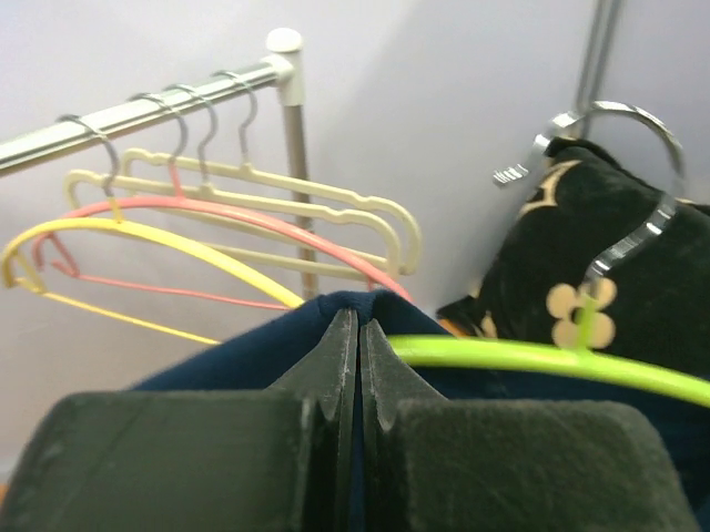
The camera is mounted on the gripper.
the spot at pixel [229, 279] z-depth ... 68.5 centimeters
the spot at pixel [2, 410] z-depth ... 63.9 centimeters
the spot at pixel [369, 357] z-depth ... 10.1 centimeters
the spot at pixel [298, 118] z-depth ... 42.8 centimeters
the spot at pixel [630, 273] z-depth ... 55.2 centimeters
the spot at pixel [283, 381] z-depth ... 8.6 centimeters
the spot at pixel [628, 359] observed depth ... 53.0 centimeters
